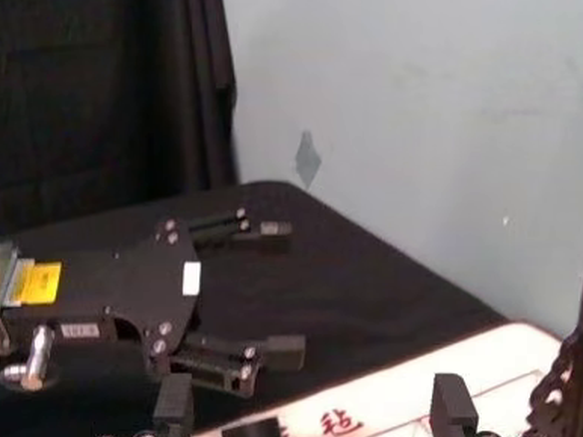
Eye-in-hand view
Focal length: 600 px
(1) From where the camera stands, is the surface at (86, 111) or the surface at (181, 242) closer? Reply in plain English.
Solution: That's the surface at (181, 242).
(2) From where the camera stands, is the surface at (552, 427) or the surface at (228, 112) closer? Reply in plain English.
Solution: That's the surface at (552, 427).
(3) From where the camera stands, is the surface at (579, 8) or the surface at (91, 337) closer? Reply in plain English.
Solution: That's the surface at (91, 337).
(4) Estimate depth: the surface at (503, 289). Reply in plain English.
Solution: 494 mm or so.
